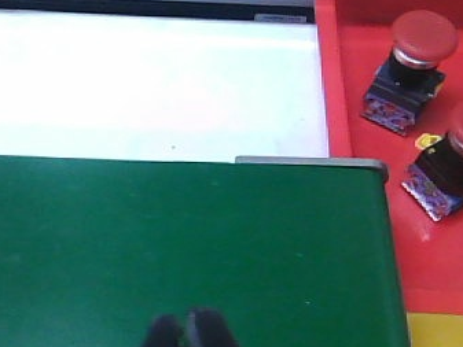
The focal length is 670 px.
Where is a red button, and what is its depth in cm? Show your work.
Pixel: (426, 36)
Edge pixels: (393, 36), (456, 36)
Size in the image = 456 - 393 = 63 px
True size ≈ 3.5 cm
Depth = focal length × true size / size in the image = 670 × 3.5 / 63 = 37.2 cm
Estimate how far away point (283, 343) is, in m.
0.30
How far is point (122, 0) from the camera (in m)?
0.50
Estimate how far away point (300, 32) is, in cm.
49.2
